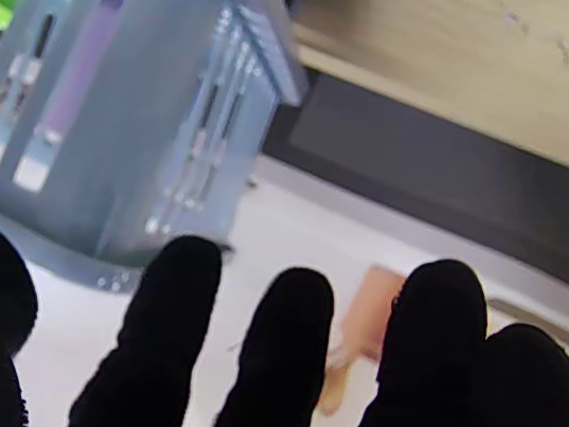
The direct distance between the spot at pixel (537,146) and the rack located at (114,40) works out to 0.404 m.
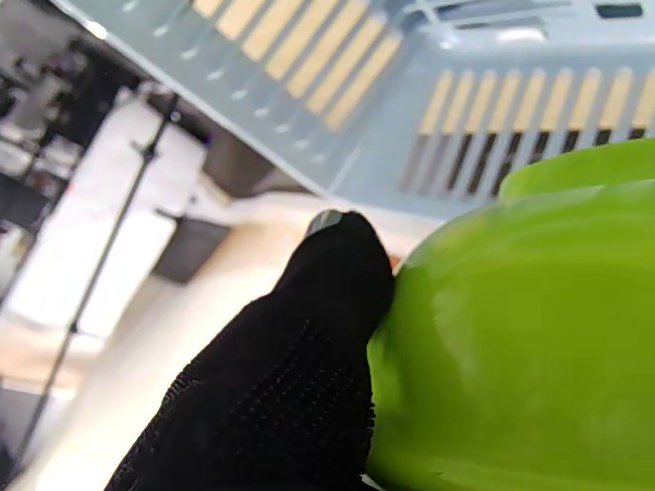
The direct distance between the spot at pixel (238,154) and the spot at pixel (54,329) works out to 2.271 m.
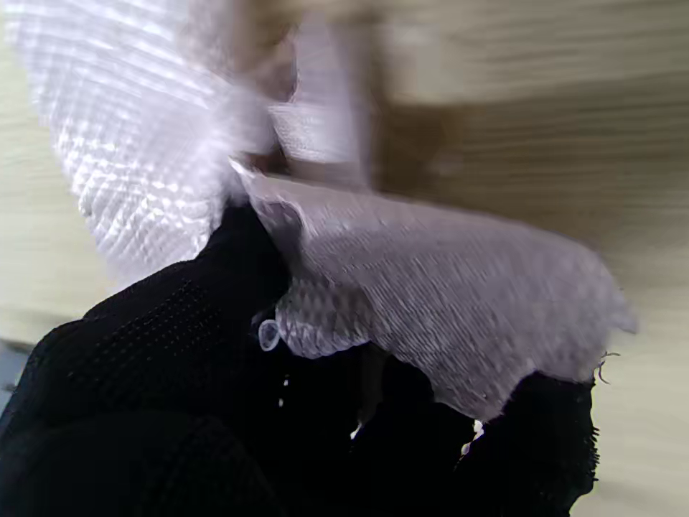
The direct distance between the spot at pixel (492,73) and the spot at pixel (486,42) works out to 0.005 m.
